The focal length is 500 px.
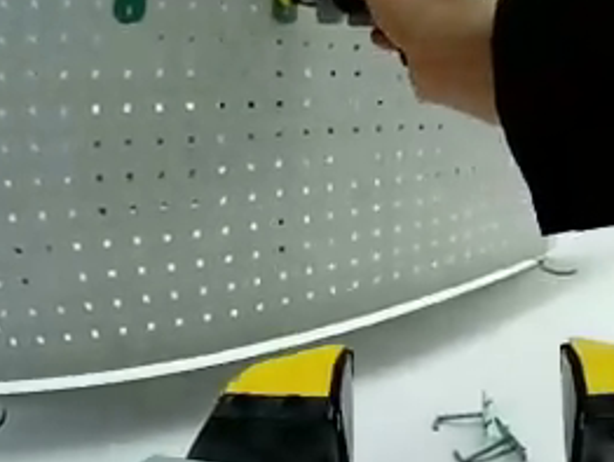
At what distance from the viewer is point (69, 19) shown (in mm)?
315

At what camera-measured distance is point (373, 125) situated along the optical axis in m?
0.454

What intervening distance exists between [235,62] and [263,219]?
134 mm

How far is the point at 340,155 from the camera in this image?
450 mm

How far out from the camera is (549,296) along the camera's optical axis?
0.538 m

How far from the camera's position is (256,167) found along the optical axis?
1.368 feet

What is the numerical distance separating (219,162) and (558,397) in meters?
0.341

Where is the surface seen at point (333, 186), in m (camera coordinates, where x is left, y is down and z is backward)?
(-0.025, -0.041, -0.456)

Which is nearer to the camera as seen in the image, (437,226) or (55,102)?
(55,102)

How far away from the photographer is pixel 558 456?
0.303 meters

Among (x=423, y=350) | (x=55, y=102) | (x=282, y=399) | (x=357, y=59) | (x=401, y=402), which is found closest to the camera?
(x=282, y=399)

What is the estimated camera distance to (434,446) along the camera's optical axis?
0.339 meters

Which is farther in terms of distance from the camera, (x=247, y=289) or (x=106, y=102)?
(x=247, y=289)

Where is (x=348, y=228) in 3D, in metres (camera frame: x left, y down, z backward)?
(-0.039, -0.002, -0.477)

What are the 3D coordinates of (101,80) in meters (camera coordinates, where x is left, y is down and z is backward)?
(0.160, -0.100, -0.341)

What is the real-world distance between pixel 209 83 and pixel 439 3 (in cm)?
20.9

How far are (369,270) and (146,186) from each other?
0.235 m

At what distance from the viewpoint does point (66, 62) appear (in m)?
0.325

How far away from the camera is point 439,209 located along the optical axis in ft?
1.712

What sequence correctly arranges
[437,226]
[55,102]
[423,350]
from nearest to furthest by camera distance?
[55,102] < [423,350] < [437,226]

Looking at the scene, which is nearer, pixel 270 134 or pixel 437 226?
pixel 270 134

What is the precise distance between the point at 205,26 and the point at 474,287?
42.8cm

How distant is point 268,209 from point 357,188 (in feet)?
0.299
